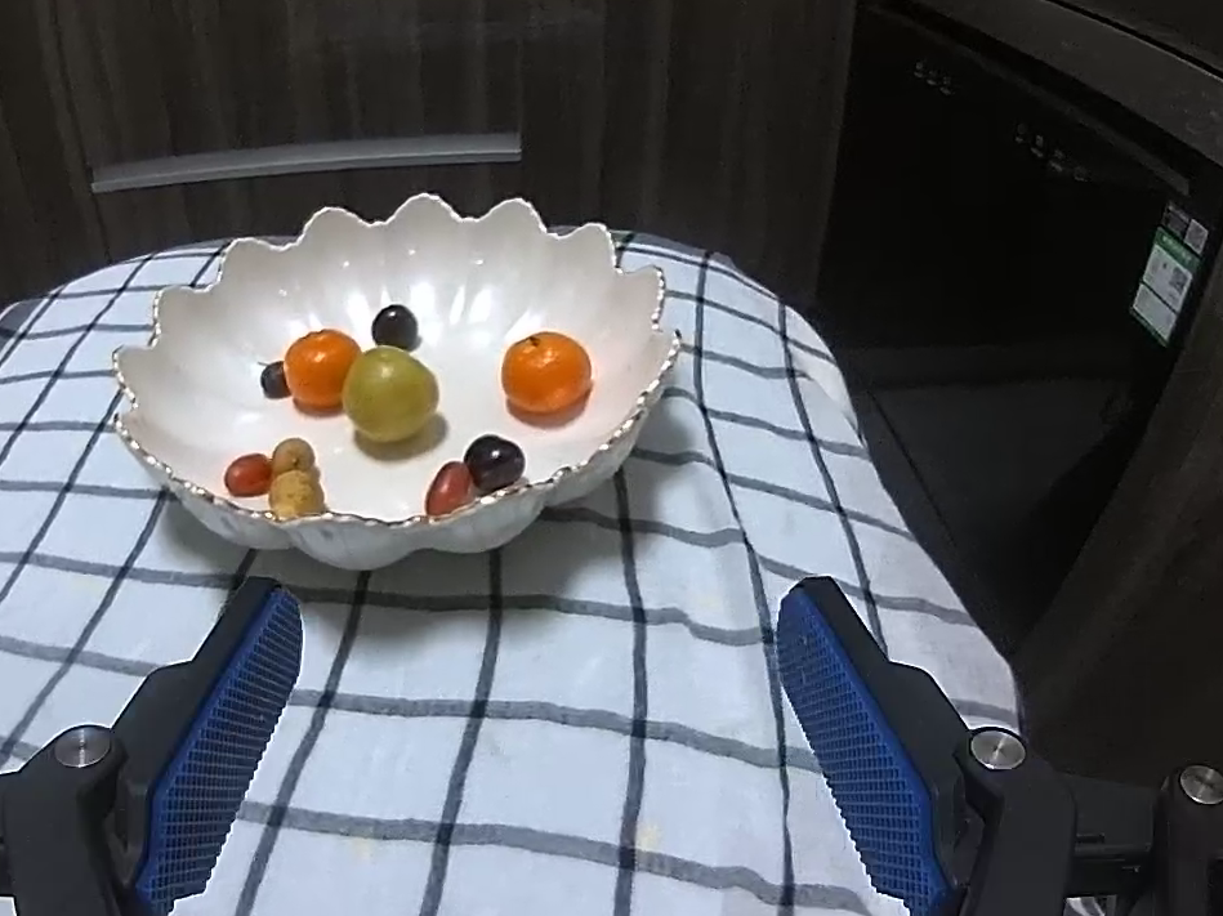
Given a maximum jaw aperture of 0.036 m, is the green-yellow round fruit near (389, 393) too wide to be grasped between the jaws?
Yes.
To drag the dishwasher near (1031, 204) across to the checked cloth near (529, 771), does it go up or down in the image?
Down.
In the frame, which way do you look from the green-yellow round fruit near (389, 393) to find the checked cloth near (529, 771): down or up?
Down.
